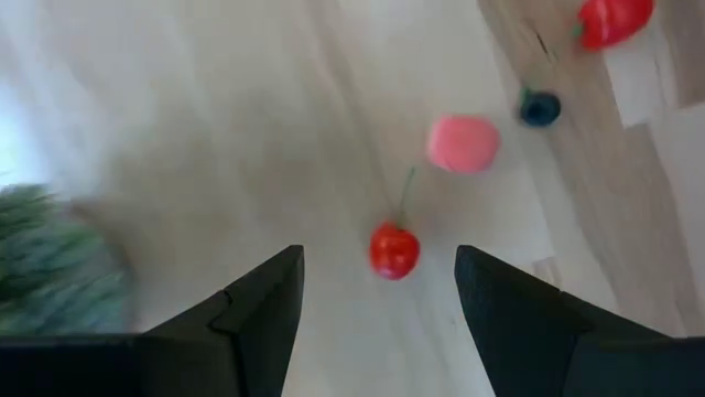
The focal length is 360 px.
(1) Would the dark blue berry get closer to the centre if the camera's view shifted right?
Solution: yes
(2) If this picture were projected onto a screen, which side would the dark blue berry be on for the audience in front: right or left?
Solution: right
